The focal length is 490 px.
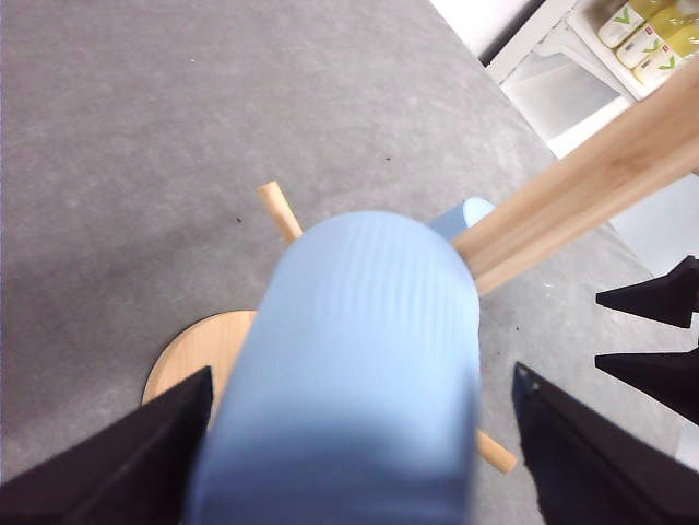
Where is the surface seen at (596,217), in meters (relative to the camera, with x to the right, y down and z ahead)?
(0.073, -0.014, 0.155)

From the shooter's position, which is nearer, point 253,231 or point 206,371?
point 206,371

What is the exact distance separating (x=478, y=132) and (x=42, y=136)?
562mm

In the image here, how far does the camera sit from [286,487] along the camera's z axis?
3.48 inches

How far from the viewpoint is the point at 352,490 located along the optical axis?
8.7 cm

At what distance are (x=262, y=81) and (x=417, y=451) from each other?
51.9 cm

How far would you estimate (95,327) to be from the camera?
33.1 centimetres

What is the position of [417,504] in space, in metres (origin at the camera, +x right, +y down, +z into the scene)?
(0.010, 0.043, 0.088)

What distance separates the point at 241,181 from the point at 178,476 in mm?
381

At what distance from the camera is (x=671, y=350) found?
734 mm

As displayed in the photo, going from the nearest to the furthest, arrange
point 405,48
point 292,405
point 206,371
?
point 292,405
point 206,371
point 405,48

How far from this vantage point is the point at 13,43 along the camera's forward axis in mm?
400

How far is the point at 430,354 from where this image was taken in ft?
0.35

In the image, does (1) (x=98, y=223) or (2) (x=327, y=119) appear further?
(2) (x=327, y=119)

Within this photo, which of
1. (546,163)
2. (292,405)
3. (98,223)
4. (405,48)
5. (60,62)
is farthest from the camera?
(546,163)

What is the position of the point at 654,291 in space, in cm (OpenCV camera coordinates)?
(24.8, 2.5, 42.6)

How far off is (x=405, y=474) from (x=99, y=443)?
2.13 inches

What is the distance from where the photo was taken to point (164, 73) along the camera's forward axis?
47.0cm

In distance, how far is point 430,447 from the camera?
0.305 ft

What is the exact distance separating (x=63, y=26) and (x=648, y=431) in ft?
2.46

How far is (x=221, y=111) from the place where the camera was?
487mm

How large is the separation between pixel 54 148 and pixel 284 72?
0.895 feet

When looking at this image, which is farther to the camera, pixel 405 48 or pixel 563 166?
pixel 405 48
